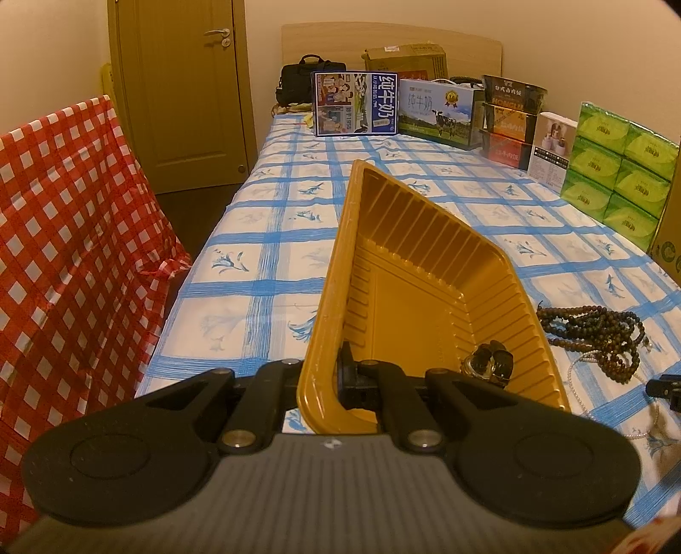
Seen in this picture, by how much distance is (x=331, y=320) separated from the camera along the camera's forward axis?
128 millimetres

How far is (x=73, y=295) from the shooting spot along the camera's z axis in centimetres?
41.8

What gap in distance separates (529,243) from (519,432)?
18.76 inches

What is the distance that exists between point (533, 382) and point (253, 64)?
192.2 centimetres

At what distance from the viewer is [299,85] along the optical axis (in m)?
1.451

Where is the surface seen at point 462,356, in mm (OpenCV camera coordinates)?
(119, 79, 266)

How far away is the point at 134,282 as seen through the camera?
26.45 inches

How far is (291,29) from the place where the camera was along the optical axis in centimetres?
136.5

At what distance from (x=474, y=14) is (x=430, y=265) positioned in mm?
1930

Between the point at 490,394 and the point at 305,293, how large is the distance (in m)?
0.289

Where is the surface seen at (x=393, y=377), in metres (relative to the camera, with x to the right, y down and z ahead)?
(0.019, 0.034, 0.094)

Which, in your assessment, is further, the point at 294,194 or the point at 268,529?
the point at 294,194

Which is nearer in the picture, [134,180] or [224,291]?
[224,291]

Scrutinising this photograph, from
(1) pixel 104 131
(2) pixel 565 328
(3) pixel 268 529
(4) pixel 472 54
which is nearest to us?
(3) pixel 268 529

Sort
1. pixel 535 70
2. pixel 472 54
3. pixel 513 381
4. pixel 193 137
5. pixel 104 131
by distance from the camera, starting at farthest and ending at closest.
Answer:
1. pixel 193 137
2. pixel 472 54
3. pixel 535 70
4. pixel 104 131
5. pixel 513 381

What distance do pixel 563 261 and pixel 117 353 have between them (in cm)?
84.7

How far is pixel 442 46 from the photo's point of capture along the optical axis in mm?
1410

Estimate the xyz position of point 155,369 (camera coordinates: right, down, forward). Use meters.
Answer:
(-0.167, 0.094, 0.256)

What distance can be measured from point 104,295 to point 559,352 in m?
0.755

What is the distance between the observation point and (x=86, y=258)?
476mm

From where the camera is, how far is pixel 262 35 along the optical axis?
140.6 centimetres

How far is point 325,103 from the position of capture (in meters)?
0.910

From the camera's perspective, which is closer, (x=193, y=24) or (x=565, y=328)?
(x=565, y=328)
